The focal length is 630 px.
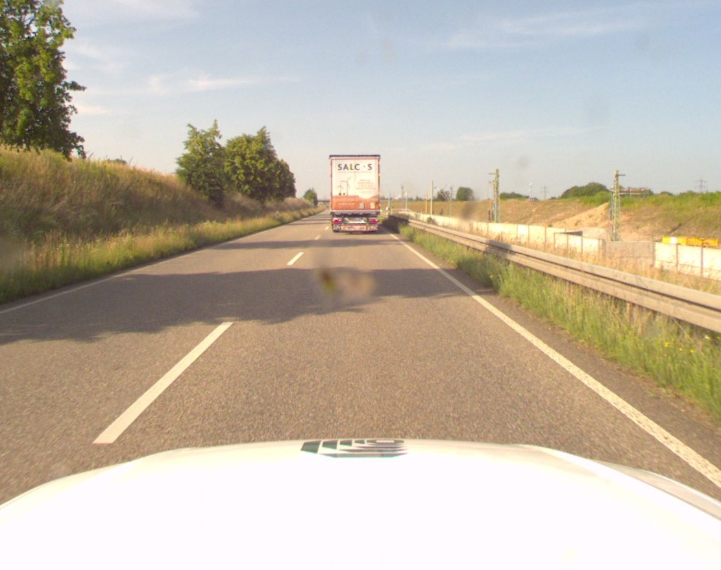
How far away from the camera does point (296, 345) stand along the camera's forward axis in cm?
707

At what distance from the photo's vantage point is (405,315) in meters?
8.82

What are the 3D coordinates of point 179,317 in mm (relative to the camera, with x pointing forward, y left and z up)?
(8814, 2534, -409)

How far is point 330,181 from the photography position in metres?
31.0

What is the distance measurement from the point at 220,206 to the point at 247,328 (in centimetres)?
4235

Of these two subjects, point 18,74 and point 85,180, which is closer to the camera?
point 18,74

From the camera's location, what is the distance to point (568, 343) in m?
7.10

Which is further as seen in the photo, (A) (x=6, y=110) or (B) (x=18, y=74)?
(A) (x=6, y=110)

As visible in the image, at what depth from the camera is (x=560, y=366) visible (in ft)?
19.6

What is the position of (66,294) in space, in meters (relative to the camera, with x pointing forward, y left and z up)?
(11.18, 5.25, -0.13)

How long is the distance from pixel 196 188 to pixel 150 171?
5.01m

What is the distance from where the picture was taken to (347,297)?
1046 cm

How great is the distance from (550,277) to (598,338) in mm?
3863

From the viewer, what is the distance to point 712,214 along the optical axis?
7412 cm

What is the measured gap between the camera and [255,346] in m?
6.82

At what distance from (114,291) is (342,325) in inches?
220

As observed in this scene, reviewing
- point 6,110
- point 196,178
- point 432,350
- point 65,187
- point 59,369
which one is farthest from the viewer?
point 196,178

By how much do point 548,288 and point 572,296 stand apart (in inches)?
44.0

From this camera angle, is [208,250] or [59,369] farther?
[208,250]

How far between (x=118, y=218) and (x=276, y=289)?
16458mm

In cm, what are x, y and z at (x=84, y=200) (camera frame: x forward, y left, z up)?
(2350, 1059, 321)

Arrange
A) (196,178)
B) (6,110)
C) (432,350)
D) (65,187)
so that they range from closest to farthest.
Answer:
1. (432,350)
2. (6,110)
3. (65,187)
4. (196,178)

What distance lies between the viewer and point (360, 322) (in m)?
8.26
